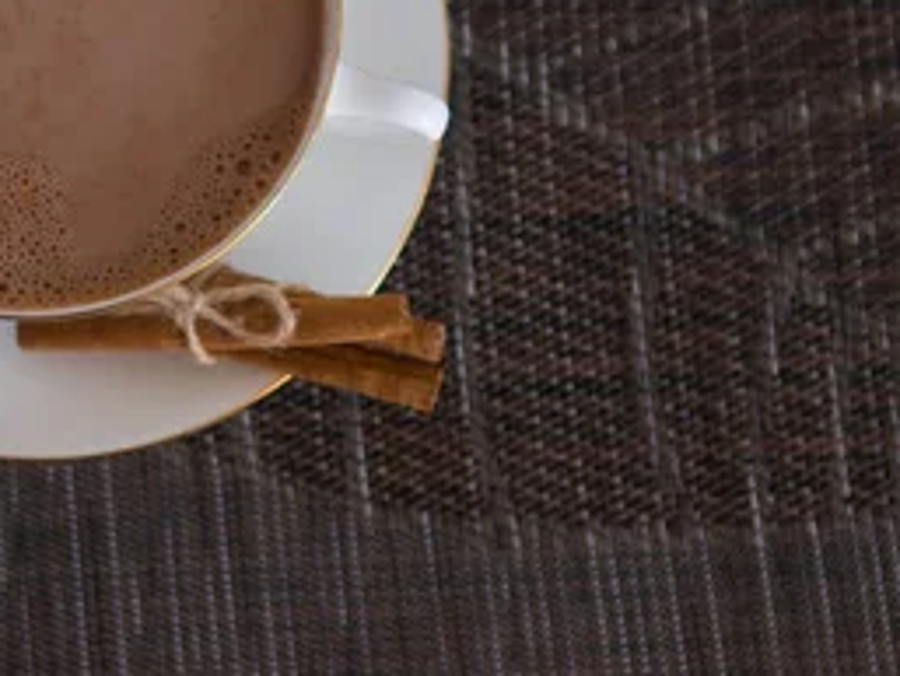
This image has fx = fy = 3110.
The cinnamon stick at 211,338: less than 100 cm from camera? yes
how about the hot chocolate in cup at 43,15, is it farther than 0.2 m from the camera yes
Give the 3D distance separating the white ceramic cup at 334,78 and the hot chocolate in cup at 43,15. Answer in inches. 2 in
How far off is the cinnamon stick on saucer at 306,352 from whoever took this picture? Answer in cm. The depth is 55 cm.
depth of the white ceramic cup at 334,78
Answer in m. That's 0.52 m.
